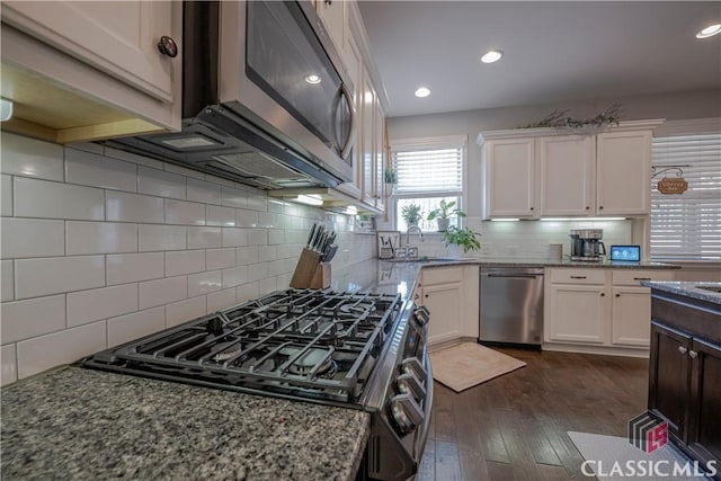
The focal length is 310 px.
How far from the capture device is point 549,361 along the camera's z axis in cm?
276

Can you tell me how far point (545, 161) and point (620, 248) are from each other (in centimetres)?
115

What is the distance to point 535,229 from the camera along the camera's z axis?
138 inches

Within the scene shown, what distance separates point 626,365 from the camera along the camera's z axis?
105 inches

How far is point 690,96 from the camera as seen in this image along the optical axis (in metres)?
3.22

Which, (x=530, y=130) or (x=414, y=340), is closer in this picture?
(x=414, y=340)

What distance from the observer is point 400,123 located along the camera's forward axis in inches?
151

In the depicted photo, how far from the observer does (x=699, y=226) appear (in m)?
3.23

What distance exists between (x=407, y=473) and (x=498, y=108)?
157 inches

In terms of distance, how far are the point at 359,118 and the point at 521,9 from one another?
144 centimetres

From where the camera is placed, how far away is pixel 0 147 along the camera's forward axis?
0.54 meters

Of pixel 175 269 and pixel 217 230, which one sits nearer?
pixel 175 269

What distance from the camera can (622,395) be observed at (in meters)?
2.15

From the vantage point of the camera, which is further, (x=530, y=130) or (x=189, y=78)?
(x=530, y=130)

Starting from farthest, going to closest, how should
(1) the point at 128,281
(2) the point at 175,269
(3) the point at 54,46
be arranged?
(2) the point at 175,269 → (1) the point at 128,281 → (3) the point at 54,46

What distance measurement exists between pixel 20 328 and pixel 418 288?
2343 millimetres

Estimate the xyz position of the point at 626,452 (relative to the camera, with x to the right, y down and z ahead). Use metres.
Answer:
(1.38, 1.10, 1.59)

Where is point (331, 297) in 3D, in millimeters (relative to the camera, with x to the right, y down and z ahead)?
(-118, 237, 1262)

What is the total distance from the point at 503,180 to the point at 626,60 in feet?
4.51

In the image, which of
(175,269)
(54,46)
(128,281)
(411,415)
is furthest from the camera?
(175,269)

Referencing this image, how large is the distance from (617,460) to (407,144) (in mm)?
3293

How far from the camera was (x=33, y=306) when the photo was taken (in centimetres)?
58

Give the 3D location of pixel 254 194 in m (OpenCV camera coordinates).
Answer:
(-0.45, -0.20, 1.29)
